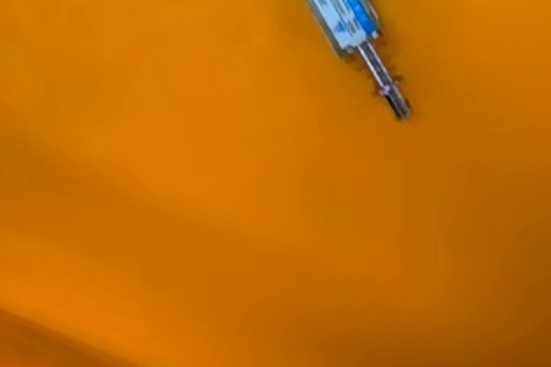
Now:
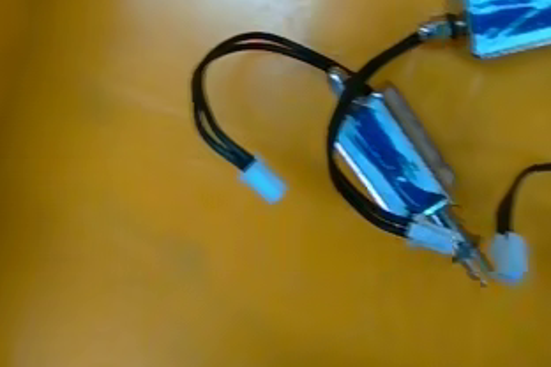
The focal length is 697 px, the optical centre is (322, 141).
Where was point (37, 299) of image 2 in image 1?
out of view
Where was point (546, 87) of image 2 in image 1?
out of view
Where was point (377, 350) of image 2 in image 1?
[85, 24]
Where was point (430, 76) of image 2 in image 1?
out of view
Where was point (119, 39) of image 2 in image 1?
out of view
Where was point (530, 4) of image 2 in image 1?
out of view
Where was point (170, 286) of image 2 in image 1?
out of view
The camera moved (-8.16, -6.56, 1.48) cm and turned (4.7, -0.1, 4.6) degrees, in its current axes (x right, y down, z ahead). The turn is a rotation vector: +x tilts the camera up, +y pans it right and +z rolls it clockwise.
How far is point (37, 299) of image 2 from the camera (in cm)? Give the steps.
Same point in image 1: out of view, so can't triangulate
Depth ~ 17.8 cm
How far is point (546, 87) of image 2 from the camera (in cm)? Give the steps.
Same point in image 1: out of view, so can't triangulate
Depth ~ 17.0 cm
